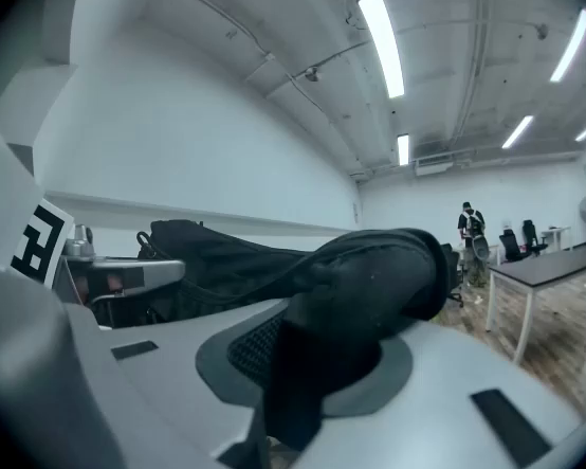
<question>Which is closest to the camera between the spot at <416, 223> and the spot at <362, 95>?</question>
<answer>The spot at <362, 95>.</answer>
<question>distance the spot at <241, 236> and the spot at <279, 182></question>
<answer>About 0.75 m.</answer>
<question>The spot at <317, 183>: how much farther than the spot at <241, 236>?</question>
<answer>About 1.01 m.</answer>
<question>Based on this photo, what's the distance between the spot at <317, 183> and the spot at <362, 95>?</question>
<answer>About 1.56 m.</answer>
<question>Determine the additional camera distance of the spot at <441, 156> over the spot at <373, 93>.</question>
<answer>About 0.91 m.</answer>
<question>Camera-to-spot at <279, 182> range?</question>
<answer>About 1.76 m.</answer>
<question>I'm wondering how far the spot at <416, 223> is from the spot at <373, 93>.</question>
<answer>About 3.29 m.</answer>
